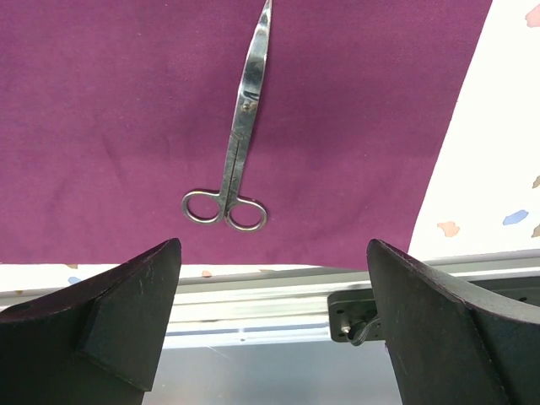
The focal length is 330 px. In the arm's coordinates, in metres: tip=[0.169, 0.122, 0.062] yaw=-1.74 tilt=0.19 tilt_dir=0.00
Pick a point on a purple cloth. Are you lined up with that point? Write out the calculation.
Purple cloth: at (119, 88)
Spot straight below the gripper: (277, 178)
Offset right in the picture: about -0.076 m
Offset up in the picture: about 0.053 m
Picture right, in the arm's axes = (cos(yaw), sin(yaw)) = (cos(-1.74), sin(-1.74)) = (-0.168, -0.986)
Picture up, in the arm's axes = (-sin(yaw), cos(yaw)) = (0.986, -0.168)
Move = offset right * picture right + offset up * picture up = -0.076 * (-0.168, -0.986) + 0.053 * (0.986, -0.168) = (0.065, 0.066) m
Target = tip + move = (0.169, 0.122) + (0.065, 0.066) = (0.234, 0.188) m
Distance to move = sqrt(0.065^2 + 0.066^2) = 0.093 m
Lined up (within 0.02 m)? 0.093 >= 0.02, so no
